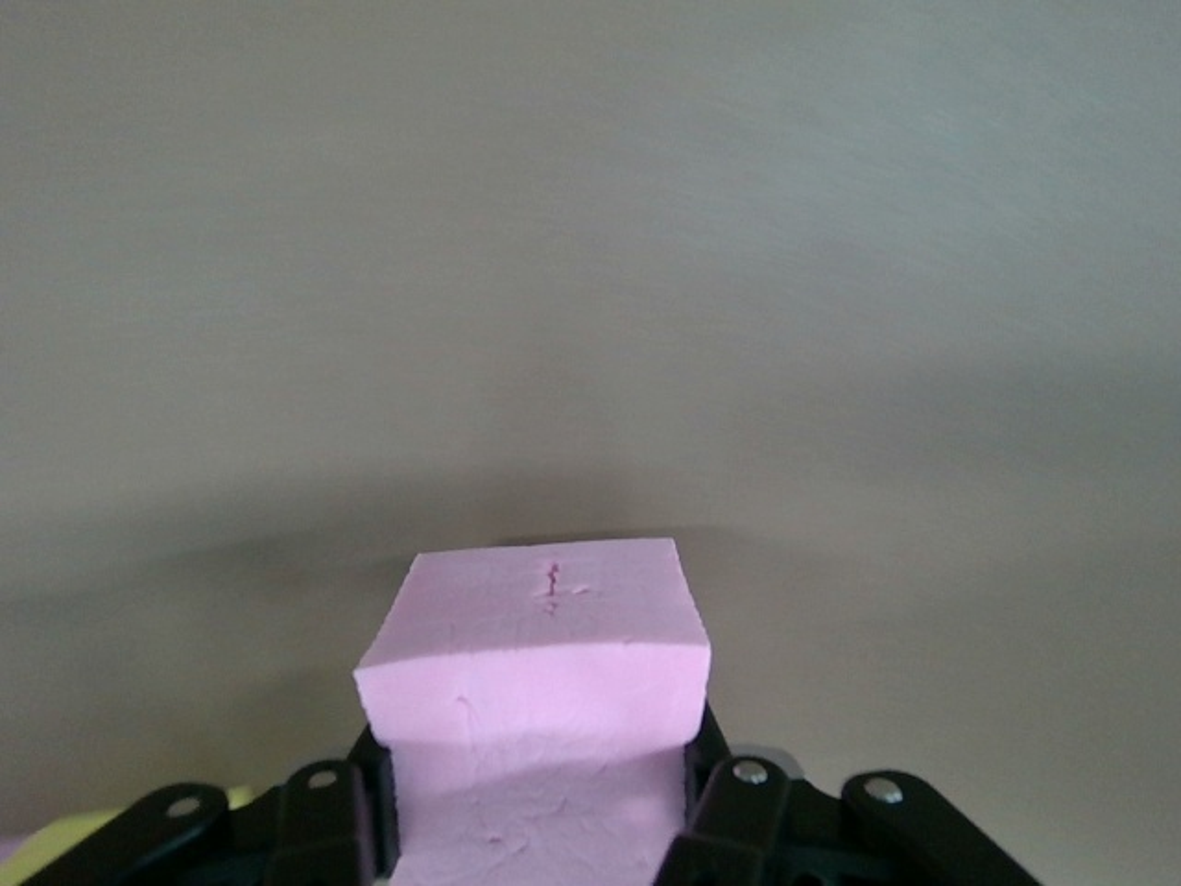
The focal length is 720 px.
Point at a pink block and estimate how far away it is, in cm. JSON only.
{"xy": [530, 678], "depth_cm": 12.5}
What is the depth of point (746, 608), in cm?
20.6
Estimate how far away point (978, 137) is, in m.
0.189
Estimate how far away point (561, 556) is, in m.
0.163
